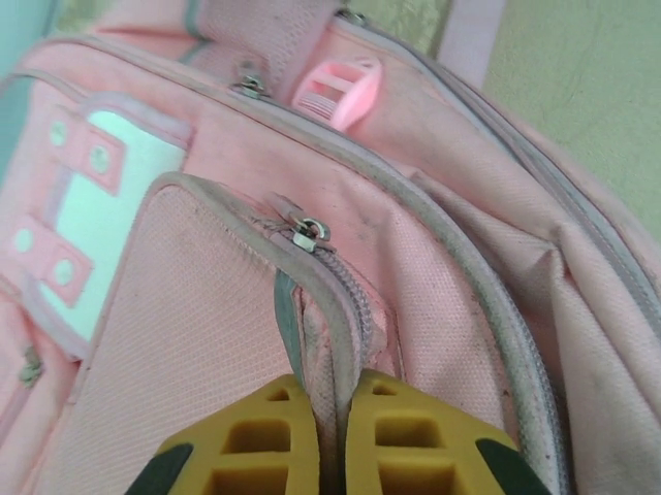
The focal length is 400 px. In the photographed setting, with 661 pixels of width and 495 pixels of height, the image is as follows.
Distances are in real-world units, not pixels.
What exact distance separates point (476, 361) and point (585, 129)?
14.4 cm

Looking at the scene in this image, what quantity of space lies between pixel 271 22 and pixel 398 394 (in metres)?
0.182

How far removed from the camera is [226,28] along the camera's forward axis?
0.204 meters

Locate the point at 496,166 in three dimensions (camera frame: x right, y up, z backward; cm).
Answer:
(5.5, 2.6, -13.1)

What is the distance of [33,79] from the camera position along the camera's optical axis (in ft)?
0.778

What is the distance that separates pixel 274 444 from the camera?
73 mm

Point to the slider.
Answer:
(307, 233)

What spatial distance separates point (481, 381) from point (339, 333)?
40mm

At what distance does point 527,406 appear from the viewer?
8.7 centimetres

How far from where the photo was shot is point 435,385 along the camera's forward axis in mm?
103

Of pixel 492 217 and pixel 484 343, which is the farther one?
pixel 492 217

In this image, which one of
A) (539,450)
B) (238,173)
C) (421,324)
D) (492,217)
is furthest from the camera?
(238,173)

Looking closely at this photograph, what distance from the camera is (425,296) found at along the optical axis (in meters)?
0.111

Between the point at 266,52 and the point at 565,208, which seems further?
the point at 266,52

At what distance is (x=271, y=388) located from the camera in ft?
0.275

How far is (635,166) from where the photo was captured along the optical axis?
173 millimetres

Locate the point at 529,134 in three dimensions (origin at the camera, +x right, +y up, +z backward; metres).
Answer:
(0.070, 0.038, -0.138)

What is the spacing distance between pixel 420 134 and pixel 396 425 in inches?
4.25
